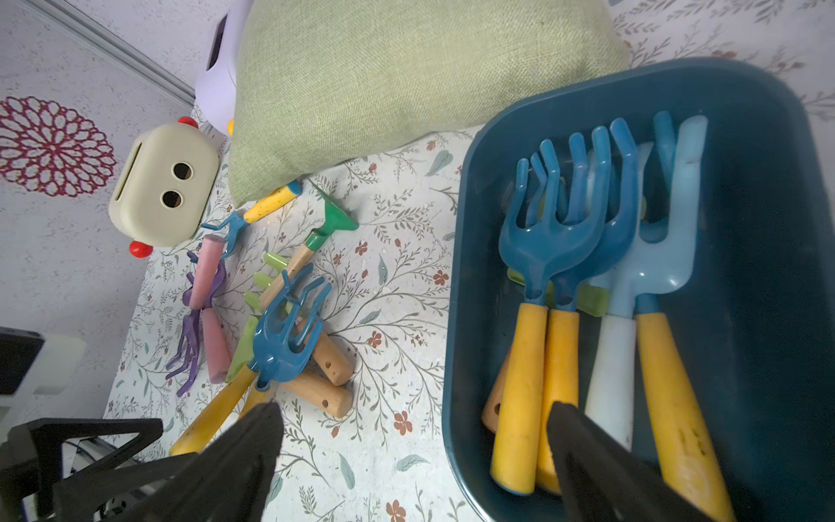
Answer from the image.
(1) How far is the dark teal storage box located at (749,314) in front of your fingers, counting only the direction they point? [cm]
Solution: 7.0 cm
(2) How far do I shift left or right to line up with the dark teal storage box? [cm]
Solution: 18.5 cm to the right
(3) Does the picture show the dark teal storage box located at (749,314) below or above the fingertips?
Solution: above
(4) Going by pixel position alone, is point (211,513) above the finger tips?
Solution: no
